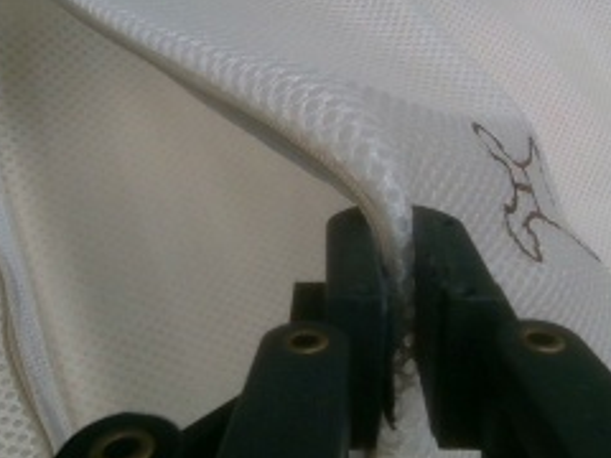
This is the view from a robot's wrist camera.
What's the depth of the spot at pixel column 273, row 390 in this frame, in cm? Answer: Around 6.2 centimetres
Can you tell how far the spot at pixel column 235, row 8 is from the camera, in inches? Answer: Around 10.9 inches
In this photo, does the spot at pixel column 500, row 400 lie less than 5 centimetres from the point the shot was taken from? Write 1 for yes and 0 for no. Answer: 0
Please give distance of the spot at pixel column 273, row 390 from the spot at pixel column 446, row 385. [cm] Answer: Around 2.7 centimetres
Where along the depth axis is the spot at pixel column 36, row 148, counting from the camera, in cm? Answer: Around 22.8 centimetres
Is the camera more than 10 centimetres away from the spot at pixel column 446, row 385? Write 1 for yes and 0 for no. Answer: 0
